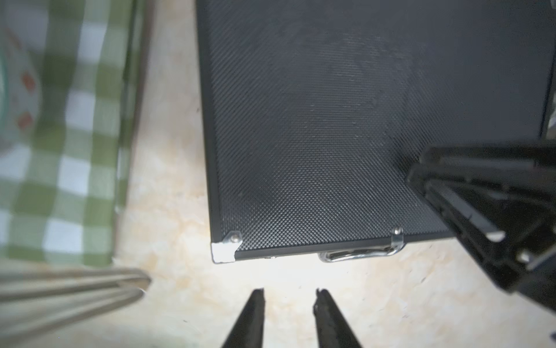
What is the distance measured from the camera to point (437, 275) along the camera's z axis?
255 mm

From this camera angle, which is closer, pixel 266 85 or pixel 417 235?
pixel 266 85

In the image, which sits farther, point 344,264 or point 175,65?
point 344,264

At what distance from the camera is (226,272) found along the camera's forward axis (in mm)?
200

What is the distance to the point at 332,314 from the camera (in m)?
0.073

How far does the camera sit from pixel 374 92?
0.441 feet

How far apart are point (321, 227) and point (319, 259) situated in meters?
0.095

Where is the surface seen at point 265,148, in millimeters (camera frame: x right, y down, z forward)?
(-10, -18, 126)

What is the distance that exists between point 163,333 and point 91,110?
0.661ft

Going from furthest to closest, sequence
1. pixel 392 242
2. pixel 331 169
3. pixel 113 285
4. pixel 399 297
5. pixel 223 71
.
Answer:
pixel 399 297, pixel 113 285, pixel 392 242, pixel 331 169, pixel 223 71

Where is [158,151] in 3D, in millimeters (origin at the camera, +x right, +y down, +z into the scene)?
(-109, -22, 173)

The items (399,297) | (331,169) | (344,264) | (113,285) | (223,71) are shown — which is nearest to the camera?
(223,71)

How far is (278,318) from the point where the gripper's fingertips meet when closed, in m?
0.157

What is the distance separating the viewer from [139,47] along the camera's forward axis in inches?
5.90

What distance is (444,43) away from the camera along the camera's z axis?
14.1 centimetres

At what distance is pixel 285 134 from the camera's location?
128 millimetres

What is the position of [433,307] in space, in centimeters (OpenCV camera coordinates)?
(20.5, 16.2, 26.1)

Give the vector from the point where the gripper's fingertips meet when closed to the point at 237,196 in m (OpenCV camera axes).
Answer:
(-0.029, -0.040, 0.030)

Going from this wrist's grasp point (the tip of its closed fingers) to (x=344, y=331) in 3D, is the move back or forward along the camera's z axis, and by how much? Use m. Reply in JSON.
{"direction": "back", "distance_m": 0.030}

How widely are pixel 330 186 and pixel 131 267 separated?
19.5 centimetres

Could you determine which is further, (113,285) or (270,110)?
(113,285)

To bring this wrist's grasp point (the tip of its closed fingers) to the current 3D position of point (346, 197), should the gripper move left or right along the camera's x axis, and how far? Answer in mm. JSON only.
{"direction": "right", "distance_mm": 47}

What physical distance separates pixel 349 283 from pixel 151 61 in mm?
290

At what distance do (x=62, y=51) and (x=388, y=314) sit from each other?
39.4 centimetres

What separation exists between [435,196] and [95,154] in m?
0.242

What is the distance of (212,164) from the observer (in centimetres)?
12.1

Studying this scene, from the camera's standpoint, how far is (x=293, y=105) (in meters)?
0.125
